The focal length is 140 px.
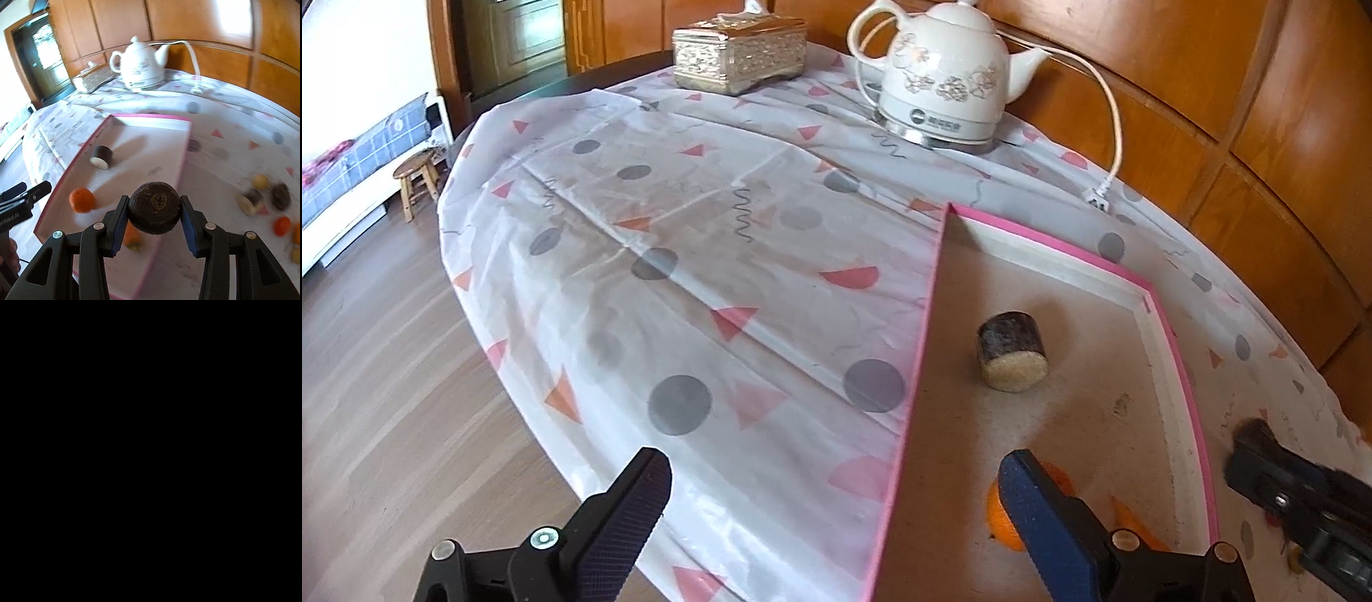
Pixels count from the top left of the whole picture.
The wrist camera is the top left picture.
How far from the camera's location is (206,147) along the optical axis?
241 mm

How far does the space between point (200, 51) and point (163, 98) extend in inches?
9.11

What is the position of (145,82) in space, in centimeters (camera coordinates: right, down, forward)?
(-1.6, -21.9, 42.7)

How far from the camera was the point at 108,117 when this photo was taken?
0.308m

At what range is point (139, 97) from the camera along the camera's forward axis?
0.393m

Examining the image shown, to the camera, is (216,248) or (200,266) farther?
(200,266)

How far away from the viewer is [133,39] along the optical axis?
1.187 ft

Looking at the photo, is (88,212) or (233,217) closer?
(233,217)

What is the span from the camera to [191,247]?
0.063m

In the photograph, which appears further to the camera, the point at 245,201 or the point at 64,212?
the point at 64,212

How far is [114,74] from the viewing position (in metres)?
0.622

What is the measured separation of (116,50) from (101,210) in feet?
2.434

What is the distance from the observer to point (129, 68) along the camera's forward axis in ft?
1.305

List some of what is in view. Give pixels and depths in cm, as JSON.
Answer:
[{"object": "pink-rimmed tray", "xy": [150, 118], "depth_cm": 28.4}, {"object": "dark brown round fruit", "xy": [155, 208], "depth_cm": 9.6}, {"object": "yellow ball", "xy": [260, 181], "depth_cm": 16.4}]

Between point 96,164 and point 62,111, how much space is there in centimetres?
44.1

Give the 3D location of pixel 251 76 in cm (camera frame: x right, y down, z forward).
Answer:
(29.4, -22.6, 30.0)

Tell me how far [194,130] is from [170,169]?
106 millimetres

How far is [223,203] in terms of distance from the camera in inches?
6.67
